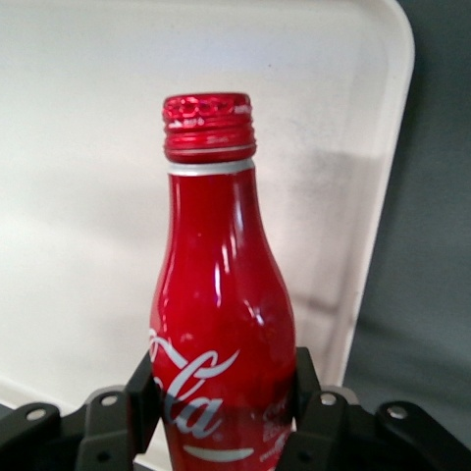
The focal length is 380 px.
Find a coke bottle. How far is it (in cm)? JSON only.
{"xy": [222, 294], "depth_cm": 11.0}
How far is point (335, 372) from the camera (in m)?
0.20
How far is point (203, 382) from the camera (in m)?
0.11
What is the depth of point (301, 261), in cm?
19.8
